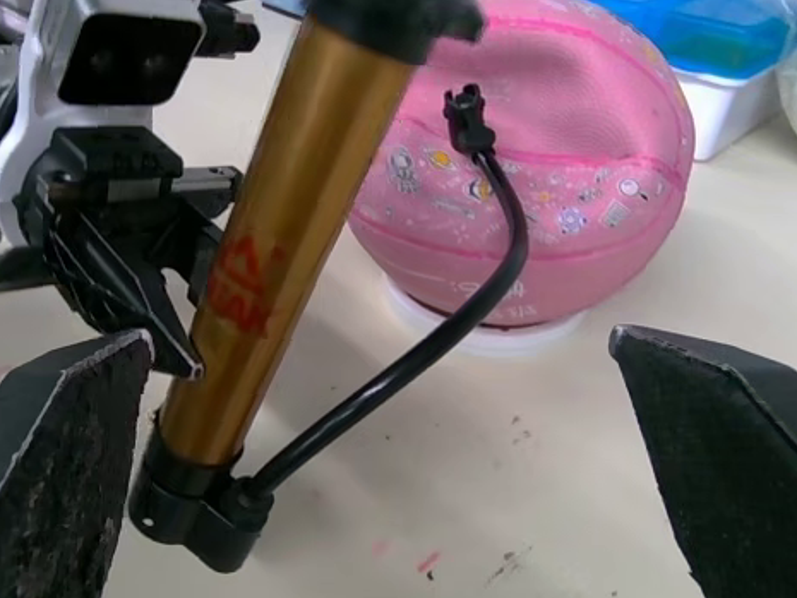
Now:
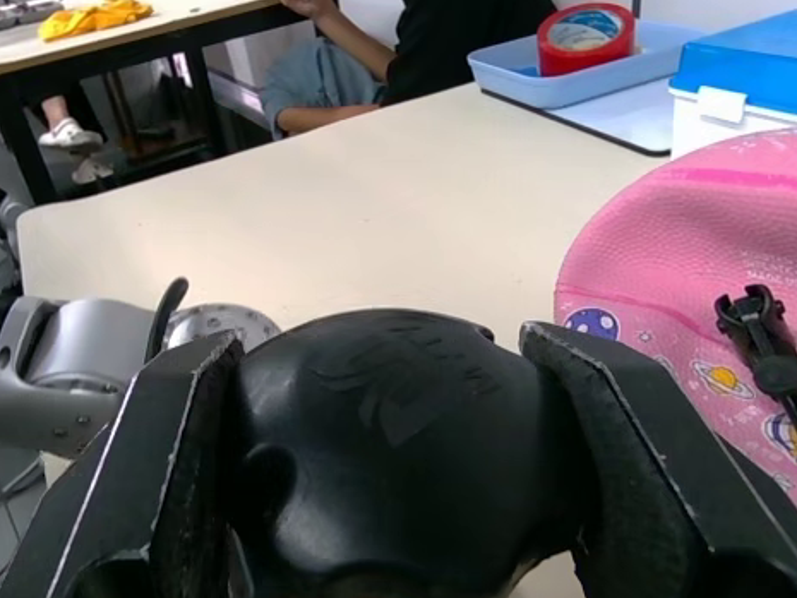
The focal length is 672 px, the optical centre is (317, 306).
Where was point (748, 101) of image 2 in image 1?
hidden
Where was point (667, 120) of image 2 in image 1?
hidden
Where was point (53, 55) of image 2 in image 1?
out of view
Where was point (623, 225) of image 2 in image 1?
hidden
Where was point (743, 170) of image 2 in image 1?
hidden
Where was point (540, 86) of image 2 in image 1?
out of view
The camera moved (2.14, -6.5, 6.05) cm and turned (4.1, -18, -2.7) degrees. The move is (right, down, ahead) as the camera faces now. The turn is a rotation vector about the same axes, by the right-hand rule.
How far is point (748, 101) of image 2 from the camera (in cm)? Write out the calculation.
Same point in image 1: hidden, so can't triangulate
Depth by eye ≈ 47.7 cm
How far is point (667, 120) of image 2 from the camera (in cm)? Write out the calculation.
Same point in image 1: hidden, so can't triangulate
Depth by eye ≈ 63.0 cm
